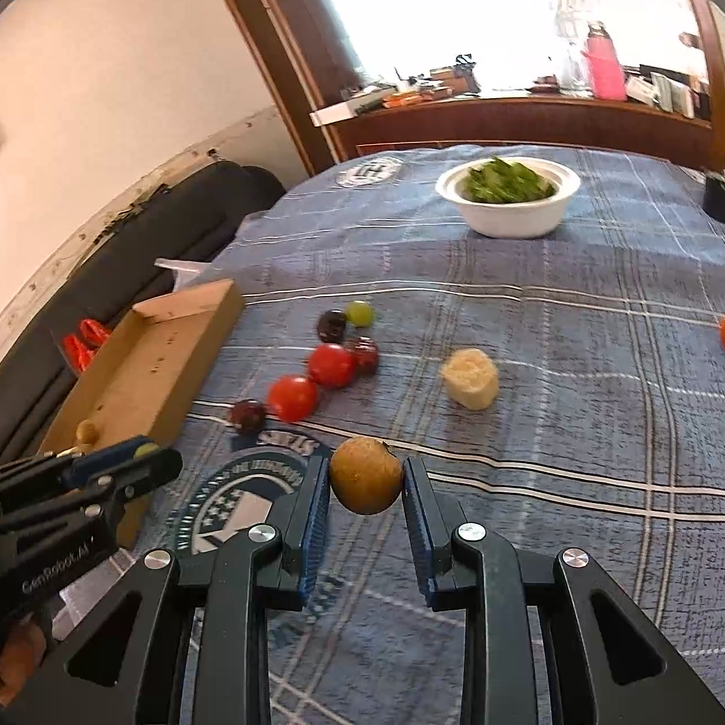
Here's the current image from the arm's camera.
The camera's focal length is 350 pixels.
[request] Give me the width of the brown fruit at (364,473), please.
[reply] 2.4 centimetres
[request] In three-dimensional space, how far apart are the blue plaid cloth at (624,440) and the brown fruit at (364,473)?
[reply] 15.4 centimetres
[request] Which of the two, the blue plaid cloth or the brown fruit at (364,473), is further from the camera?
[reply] the blue plaid cloth
